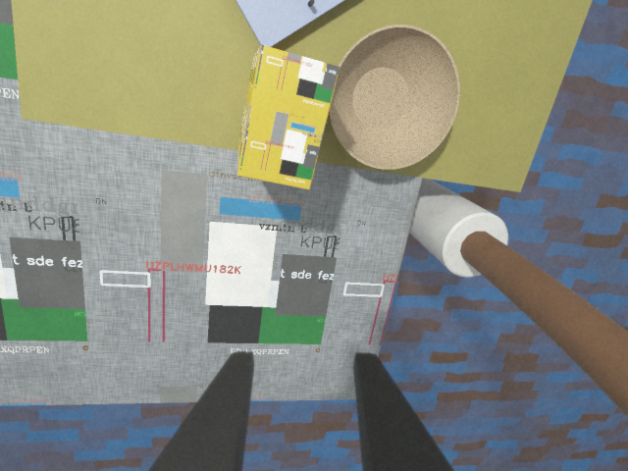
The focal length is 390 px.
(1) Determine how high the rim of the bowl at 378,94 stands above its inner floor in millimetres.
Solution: Approximately 44 mm
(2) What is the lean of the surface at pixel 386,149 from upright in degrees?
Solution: Approximately 39 degrees
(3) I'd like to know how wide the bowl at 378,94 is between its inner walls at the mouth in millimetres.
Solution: Approximately 127 mm
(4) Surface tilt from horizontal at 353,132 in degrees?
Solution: Approximately 48 degrees
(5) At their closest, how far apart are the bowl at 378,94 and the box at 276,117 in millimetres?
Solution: Approximately 19 mm
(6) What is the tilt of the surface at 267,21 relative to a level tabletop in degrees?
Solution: Approximately 0 degrees
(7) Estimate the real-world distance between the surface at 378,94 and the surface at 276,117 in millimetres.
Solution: Approximately 192 mm
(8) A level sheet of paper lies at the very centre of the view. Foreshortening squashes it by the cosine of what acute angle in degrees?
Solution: Approximately 24 degrees
